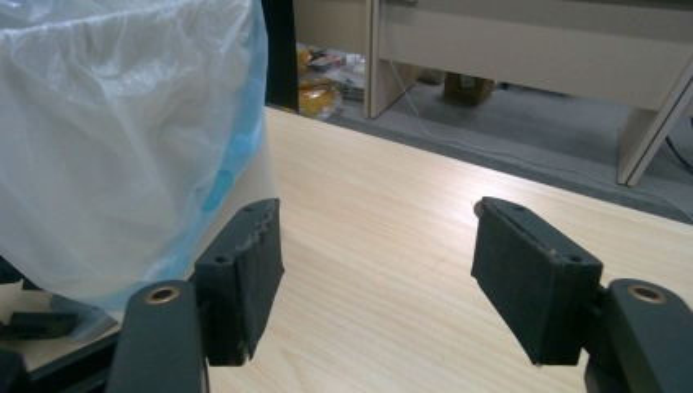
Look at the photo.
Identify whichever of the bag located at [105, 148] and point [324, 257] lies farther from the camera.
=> Point [324, 257]
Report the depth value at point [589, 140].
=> ~64.4 in
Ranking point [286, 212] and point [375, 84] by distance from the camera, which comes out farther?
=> Point [375, 84]
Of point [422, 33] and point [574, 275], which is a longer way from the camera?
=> Point [422, 33]
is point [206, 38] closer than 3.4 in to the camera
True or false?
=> False
